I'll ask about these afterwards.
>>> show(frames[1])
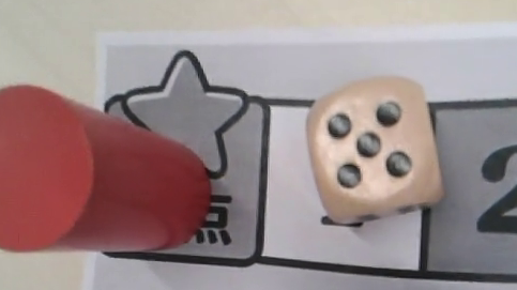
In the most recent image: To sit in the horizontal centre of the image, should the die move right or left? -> left
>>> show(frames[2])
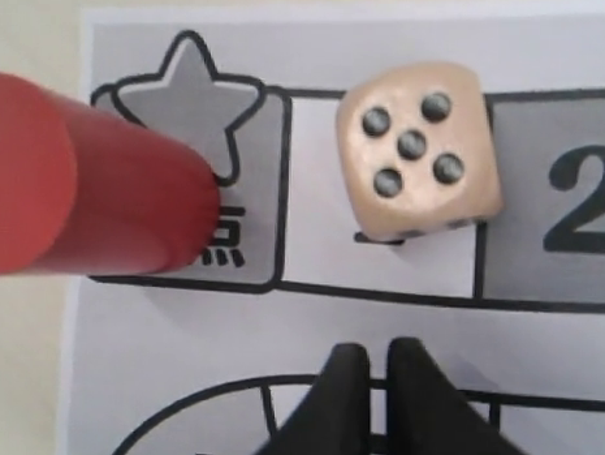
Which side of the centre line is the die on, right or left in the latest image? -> right
